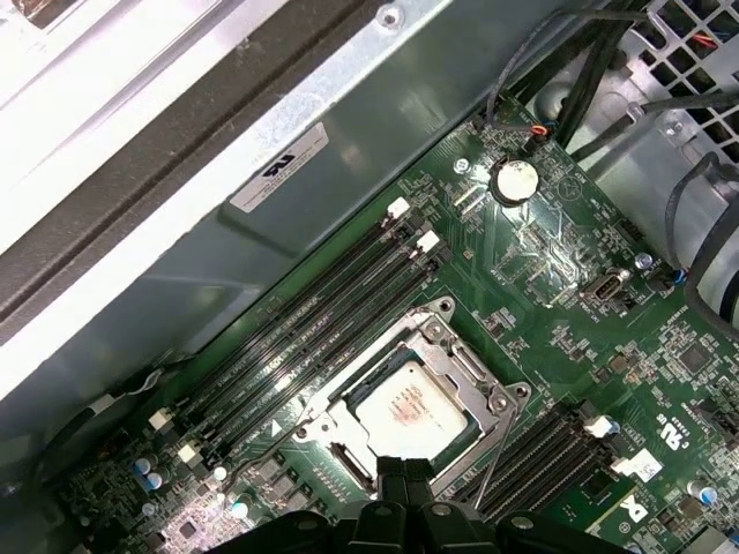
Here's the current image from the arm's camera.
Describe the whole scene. A black gripper reaches in from the bottom over a green circuit board inside a grey metal computer case. A processor sits in a metal socket frame, with banks of dark memory slots on either side of it. Dark cables run along the right side near a metal grille, and a white label is stuck to the case wall.
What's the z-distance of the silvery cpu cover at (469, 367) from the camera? 217mm
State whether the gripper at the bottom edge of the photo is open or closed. Closed
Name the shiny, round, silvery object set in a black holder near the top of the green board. A coin cell battery
